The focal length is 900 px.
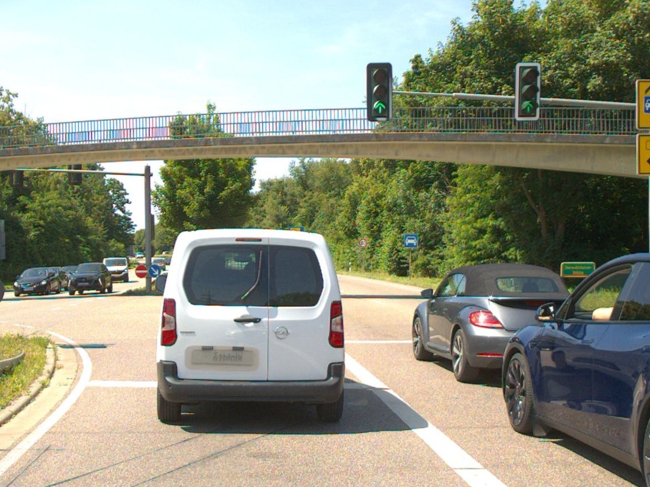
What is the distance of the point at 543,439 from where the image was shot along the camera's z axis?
26.1 feet

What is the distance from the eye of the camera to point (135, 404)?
30.8 ft

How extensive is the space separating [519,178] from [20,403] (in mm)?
35334

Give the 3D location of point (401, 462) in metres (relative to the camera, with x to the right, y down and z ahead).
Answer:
(0.59, 1.61, 6.91)

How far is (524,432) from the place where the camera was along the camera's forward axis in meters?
8.20

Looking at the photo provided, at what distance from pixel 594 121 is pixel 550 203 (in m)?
4.79

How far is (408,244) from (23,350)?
43782 mm

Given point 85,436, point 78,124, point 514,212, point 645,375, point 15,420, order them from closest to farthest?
point 645,375 < point 85,436 < point 15,420 < point 78,124 < point 514,212

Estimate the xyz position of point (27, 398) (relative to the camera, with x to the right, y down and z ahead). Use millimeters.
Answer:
(-3158, 1572, 9315)

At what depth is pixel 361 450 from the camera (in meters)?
7.26

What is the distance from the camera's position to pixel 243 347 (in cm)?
787

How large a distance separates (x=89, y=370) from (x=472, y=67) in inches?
1186

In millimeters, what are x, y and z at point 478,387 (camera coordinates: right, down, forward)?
(1891, 1701, 11215)

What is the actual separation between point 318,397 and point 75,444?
2127mm

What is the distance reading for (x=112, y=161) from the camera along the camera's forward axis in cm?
3962

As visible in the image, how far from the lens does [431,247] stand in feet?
189

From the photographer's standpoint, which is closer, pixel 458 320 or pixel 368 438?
pixel 368 438

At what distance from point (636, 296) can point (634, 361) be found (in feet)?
1.64

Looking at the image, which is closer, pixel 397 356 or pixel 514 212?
pixel 397 356

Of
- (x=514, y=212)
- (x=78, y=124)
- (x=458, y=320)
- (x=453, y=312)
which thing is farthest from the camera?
(x=514, y=212)

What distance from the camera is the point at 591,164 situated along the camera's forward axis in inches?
1378

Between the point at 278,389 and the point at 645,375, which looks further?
the point at 278,389

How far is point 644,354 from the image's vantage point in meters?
6.04
